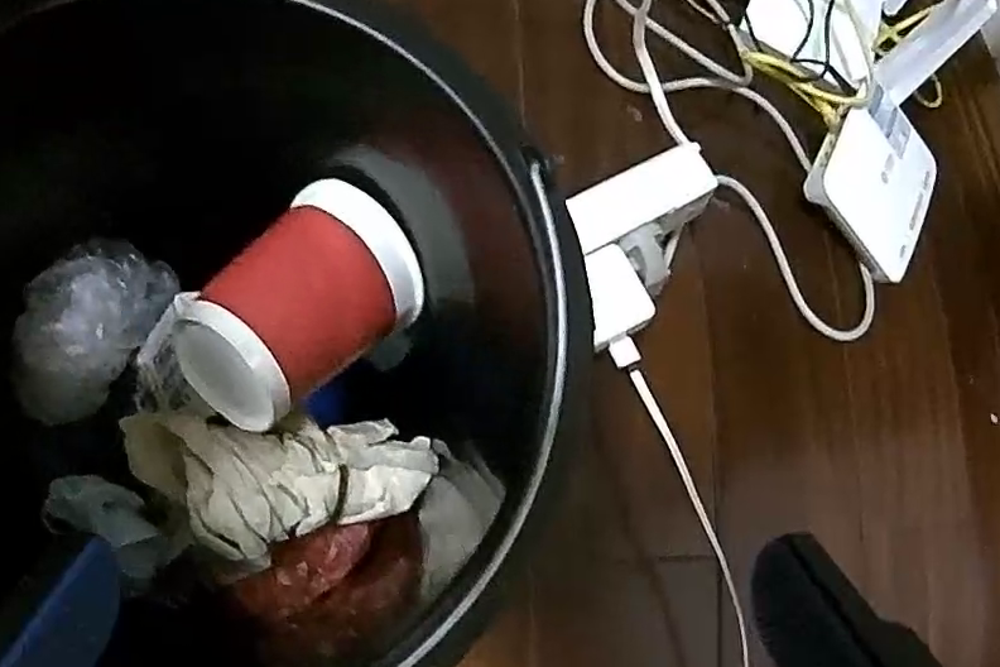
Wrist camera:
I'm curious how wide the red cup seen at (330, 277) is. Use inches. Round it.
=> 2 in
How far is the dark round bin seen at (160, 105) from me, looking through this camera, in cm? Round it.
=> 28 cm
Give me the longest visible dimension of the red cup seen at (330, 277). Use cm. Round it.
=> 10 cm
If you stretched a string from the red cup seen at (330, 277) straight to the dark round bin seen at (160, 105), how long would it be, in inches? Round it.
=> 4 in
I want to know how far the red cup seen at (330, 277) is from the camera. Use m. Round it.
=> 0.28 m
